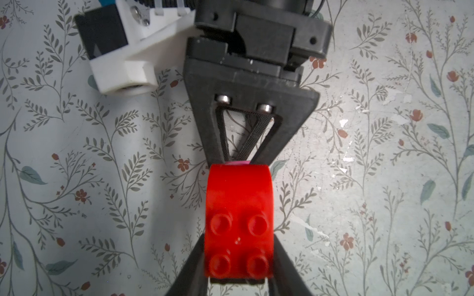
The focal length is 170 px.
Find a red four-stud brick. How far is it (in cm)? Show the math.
Position in the image: (238, 220)
Edge pixels: (205, 219), (273, 220)
Size in pixels = √((273 − 205)² + (220 − 219)²) = 68 px
Physical size ≈ 3.1 cm
Distance = focal length × physical size / size in pixels = 170 × 3.1 / 68 = 7.8 cm
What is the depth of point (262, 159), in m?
0.12
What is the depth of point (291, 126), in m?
0.11
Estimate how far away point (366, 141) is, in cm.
17.4
